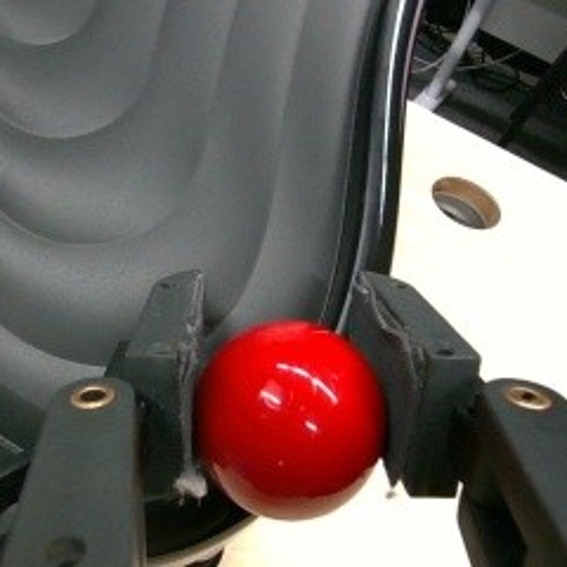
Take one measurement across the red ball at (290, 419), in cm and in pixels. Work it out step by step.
Real span ≈ 3.3 cm
Opposite edges: (290, 322), (290, 518)
Apparent span = 518 - 322 = 196 px
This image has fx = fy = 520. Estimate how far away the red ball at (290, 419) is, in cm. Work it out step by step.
Depth = focal length × real span / apparent span = 520 × 3.3 / 196 = 8.8 cm
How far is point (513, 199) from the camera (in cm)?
36.0
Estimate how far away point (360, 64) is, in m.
0.147
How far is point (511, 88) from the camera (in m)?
1.694
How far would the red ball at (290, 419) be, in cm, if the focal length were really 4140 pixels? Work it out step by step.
Depth = focal length × real span / apparent span = 4140 × 3.3 / 196 = 69.7 cm
